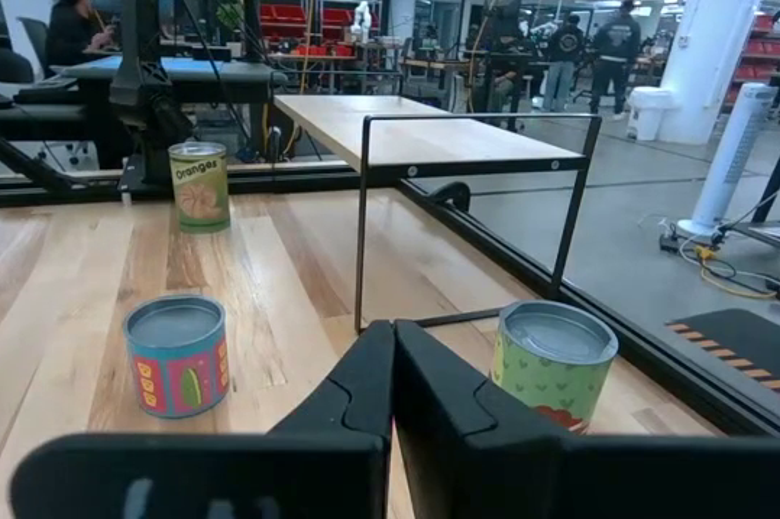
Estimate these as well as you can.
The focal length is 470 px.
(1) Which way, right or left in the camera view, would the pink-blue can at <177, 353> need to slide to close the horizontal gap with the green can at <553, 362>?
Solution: right
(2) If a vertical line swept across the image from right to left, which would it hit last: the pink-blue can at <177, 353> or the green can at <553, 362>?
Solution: the pink-blue can
